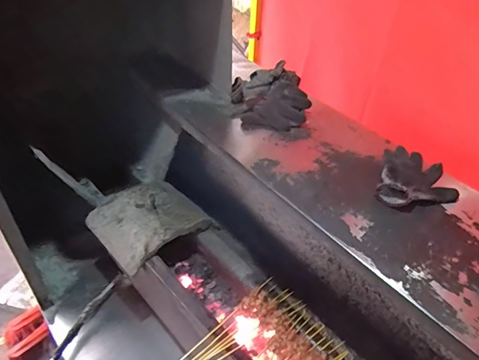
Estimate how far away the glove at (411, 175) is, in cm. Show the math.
Endpoints: (375, 193), (459, 193)
Real size ~ 16.8 cm
Size in pixels = 459 - 375 = 84 px
Focal length ~ 380 px
Depth = focal length * real size / size in pixels = 380 * 16.8 / 84 = 76.0 cm
